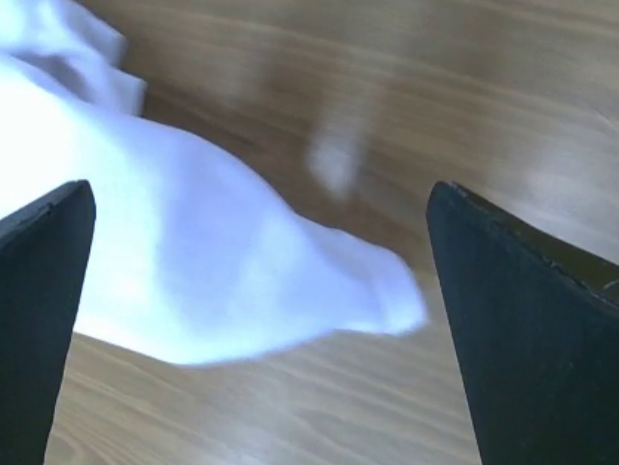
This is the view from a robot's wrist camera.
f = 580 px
<question>quick check: the spot at x=5, y=394 or the spot at x=370, y=64 closer to cam?
a: the spot at x=370, y=64
b: the spot at x=5, y=394</question>
<answer>b</answer>
<question>Say whether the spot at x=559, y=169 is located less than 300 mm from the camera that shot this.
a: Yes
b: No</question>
<answer>a</answer>
<question>For the log: distance between the spot at x=559, y=169 and the spot at x=5, y=394?
a: 74 mm
b: 189 mm
c: 118 mm</question>
<answer>b</answer>
<question>What's the depth of the spot at x=290, y=397 in this frame?
a: 513 mm
b: 131 mm
c: 66 mm
d: 260 mm</question>
<answer>d</answer>
<question>Find the distance between the spot at x=110, y=77 and the camera.
a: 231 mm
b: 406 mm
c: 74 mm
d: 131 mm</question>
<answer>a</answer>
<question>is the camera less than 400 mm away from the spot at x=219, y=418
a: No
b: Yes</question>
<answer>b</answer>
<question>From the camera, how far is the spot at x=240, y=218?
a: 102 mm
b: 209 mm</question>
<answer>b</answer>
